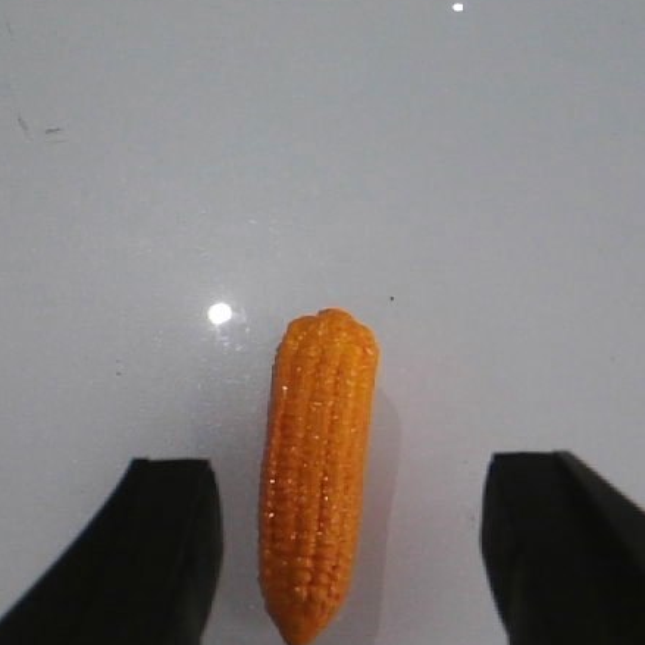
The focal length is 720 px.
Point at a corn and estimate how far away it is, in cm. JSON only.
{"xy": [328, 353], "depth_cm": 30.7}
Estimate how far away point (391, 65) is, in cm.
45.6
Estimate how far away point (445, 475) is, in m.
0.322
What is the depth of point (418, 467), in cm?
32.5
